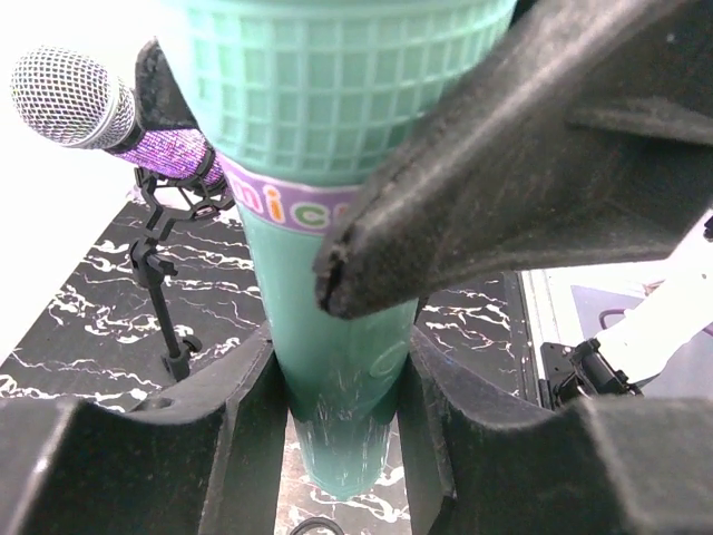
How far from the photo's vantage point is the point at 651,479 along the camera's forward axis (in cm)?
3.1

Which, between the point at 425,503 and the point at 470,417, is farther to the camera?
the point at 425,503

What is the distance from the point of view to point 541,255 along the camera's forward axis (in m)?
0.066

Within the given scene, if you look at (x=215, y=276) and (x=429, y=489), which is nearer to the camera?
(x=429, y=489)

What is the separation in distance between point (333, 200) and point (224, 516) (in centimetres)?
5.5

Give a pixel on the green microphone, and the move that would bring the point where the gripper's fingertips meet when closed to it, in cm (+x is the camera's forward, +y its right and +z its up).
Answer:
[324,369], offset (-5.3, -0.3, -0.3)

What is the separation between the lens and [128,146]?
0.810ft

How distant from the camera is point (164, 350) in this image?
60.8cm

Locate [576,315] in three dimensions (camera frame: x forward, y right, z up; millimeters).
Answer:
(756, 398, -78)

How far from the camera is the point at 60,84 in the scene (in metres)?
0.200

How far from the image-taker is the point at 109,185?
2.456 feet

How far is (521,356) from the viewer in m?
0.686

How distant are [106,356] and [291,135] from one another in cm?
64.3

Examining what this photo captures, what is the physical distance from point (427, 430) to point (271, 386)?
38mm

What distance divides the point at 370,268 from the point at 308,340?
0.156ft

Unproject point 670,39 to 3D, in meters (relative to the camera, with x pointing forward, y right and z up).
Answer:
(0.046, 0.034, 0.025)

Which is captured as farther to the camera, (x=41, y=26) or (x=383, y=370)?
(x=41, y=26)

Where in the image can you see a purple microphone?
(113, 117)

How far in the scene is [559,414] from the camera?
0.040 meters
